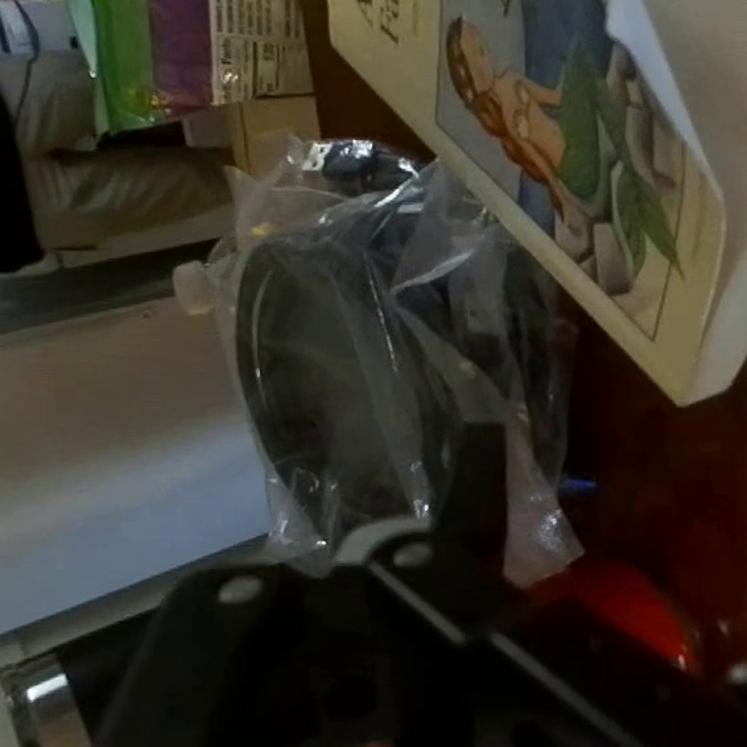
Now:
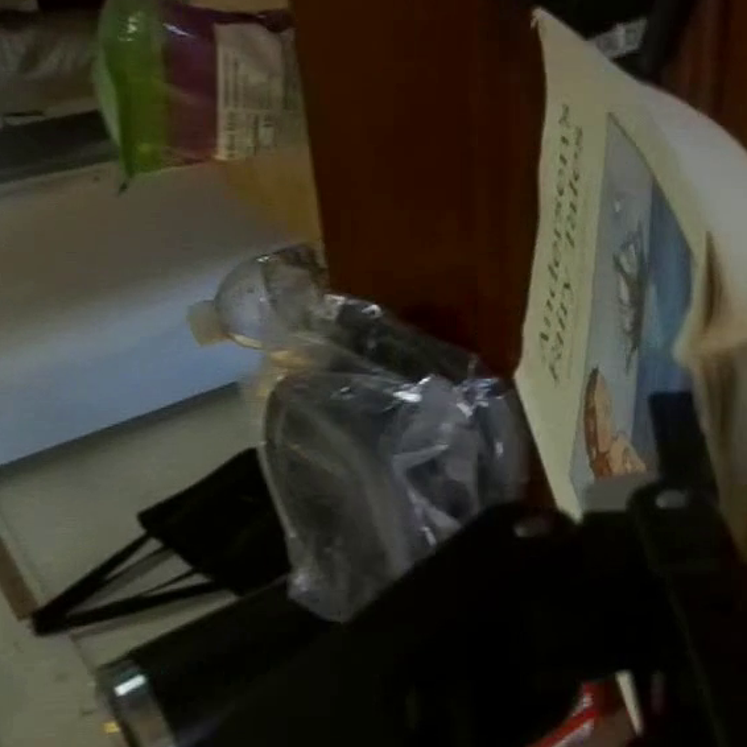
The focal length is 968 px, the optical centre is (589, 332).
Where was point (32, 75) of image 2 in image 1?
[85, 208]
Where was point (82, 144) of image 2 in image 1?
[134, 285]
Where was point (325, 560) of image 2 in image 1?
[311, 502]
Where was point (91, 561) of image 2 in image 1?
hidden
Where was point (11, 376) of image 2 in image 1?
[52, 522]
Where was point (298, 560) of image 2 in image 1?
[280, 510]
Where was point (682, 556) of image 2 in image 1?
on the gripper
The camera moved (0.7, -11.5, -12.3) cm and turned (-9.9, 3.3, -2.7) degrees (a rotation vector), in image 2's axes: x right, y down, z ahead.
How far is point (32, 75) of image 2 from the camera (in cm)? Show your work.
Same point in image 1: (85, 208)
Lens distortion: small
Corrected for the turn = (85, 208) rotated by (9.9, -3.3, 2.7) degrees = (0, -2)
Parallax in y = -2 − 75 = -77 px
Pixels from centre = -2 − 332 = -334 px
Depth = (focal length × move down − pixels from centre × move ahead) / parallax = (968 × (-11.5) − (-334) × (-12.3)) / (-77) = (-11132 − 4108.2) / (-77) = -15240.2 / (-77) = 197.9 cm
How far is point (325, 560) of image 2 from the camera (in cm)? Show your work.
Same point in image 1: (311, 502)
Lens distortion: small
Corrected for the turn = (311, 502) rotated by (9.9, -3.3, 2.7) degrees = (250, 320)
Parallax in y = 320 − 560 = -240 px
Pixels from centre = 320 − 332 = -12 px
Depth = (focal length × move down − pixels from centre × move ahead) / parallax = (968 × (-11.5) − (-12) × (-12.3)) / (-240) = (-11132 − 147.6) / (-240) = -11279.6 / (-240) = 47.0 cm
